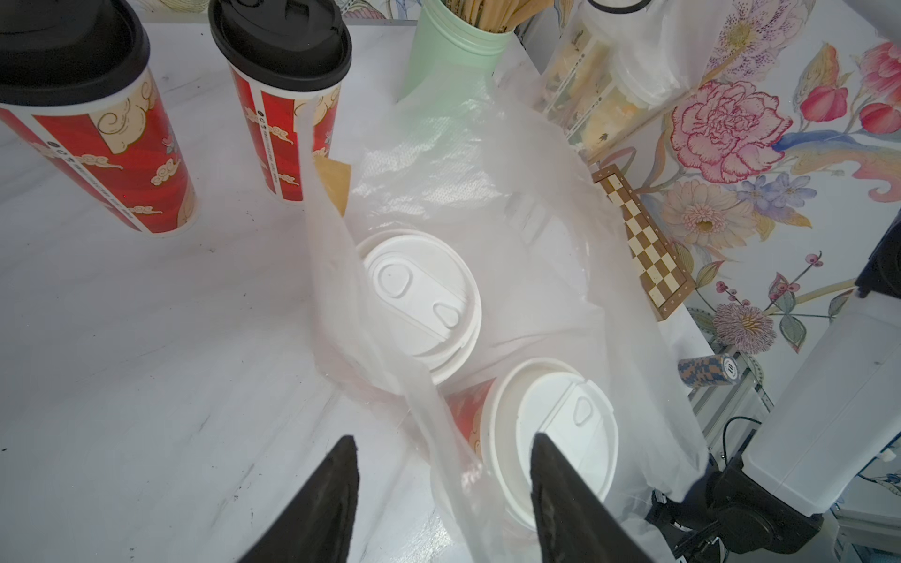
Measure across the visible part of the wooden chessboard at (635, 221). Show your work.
Real size ≈ 24.3 cm
Edge pixels: (606, 167), (679, 304)
Size in pixels = sqrt((679 - 606)^2 + (304 - 167)^2) = 155 px
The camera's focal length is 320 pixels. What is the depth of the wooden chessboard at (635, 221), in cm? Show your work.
Distance = focal length * real size / size in pixels = 320 * 24.3 / 155 = 50.2 cm
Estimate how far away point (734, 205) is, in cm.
51.1
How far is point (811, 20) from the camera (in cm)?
39.4
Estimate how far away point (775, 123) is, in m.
0.445
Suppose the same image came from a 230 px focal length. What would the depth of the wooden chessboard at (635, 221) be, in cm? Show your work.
Distance = focal length * real size / size in pixels = 230 * 24.3 / 155 = 36.1 cm
